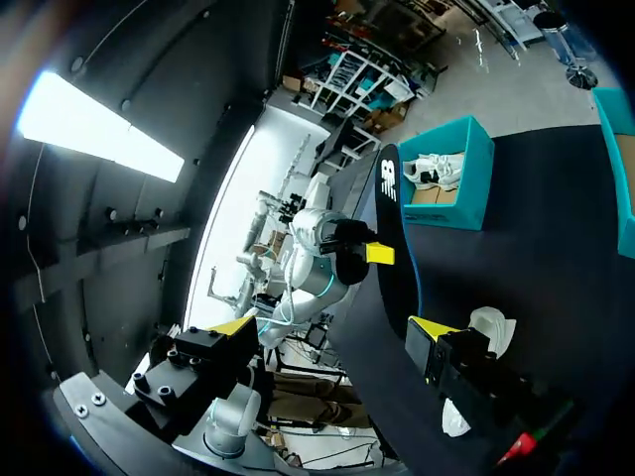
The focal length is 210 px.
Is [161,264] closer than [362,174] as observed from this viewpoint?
No

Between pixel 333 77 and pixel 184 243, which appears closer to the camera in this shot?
pixel 333 77

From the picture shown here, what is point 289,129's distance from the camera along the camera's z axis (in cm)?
436.2

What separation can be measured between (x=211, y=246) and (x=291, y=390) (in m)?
4.030

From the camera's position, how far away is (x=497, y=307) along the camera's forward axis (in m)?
0.338

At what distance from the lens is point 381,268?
0.291 metres

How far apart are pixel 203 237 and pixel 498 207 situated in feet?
16.204

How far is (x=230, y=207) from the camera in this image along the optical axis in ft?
14.096

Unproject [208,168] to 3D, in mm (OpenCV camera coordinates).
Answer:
(-2835, -1734, 3921)

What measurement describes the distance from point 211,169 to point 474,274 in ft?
16.482

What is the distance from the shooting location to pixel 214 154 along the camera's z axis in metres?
3.897

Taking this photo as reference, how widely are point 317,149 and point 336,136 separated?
1.198m

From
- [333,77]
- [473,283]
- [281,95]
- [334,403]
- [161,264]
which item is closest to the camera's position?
[473,283]

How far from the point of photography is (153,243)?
2422mm

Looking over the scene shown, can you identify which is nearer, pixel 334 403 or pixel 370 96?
pixel 334 403

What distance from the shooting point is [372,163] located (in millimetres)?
1349

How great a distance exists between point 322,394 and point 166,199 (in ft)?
13.491

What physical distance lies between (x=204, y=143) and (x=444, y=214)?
192.96 inches

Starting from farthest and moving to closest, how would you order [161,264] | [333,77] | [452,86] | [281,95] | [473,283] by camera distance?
[281,95], [161,264], [333,77], [452,86], [473,283]

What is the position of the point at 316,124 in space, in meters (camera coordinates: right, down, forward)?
(-0.410, -2.847, 4.375)

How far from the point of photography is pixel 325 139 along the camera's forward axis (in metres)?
4.559

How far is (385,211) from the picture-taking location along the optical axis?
0.870 feet

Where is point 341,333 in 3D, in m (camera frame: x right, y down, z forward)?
(0.040, 0.416, 0.905)
